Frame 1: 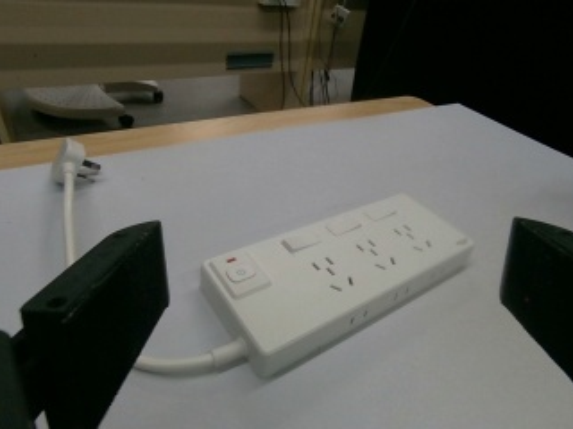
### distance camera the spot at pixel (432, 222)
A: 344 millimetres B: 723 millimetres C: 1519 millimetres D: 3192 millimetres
A: 344 millimetres

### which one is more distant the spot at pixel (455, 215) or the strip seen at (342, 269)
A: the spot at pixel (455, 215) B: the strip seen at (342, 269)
A: the spot at pixel (455, 215)

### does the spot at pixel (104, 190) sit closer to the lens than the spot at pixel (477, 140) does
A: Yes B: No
A: Yes

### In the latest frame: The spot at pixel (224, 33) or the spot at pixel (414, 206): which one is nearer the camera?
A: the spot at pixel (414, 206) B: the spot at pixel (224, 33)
A: the spot at pixel (414, 206)

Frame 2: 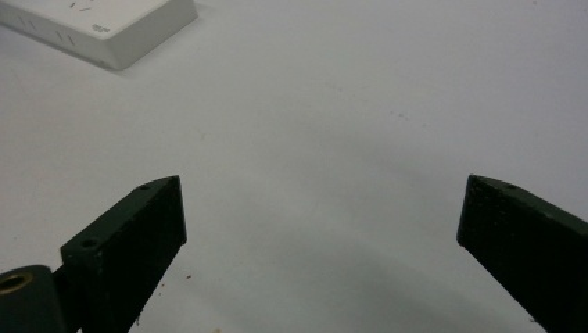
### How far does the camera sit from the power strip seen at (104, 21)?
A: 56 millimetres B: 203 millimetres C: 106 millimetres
B: 203 millimetres

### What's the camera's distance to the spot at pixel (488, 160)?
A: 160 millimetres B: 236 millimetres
A: 160 millimetres

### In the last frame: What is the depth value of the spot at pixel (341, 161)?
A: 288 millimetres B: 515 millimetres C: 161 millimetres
C: 161 millimetres

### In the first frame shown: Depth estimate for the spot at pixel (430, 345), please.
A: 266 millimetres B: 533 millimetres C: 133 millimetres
A: 266 millimetres

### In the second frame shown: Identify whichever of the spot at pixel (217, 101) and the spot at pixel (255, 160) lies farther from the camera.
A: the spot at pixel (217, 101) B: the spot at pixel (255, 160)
A: the spot at pixel (217, 101)

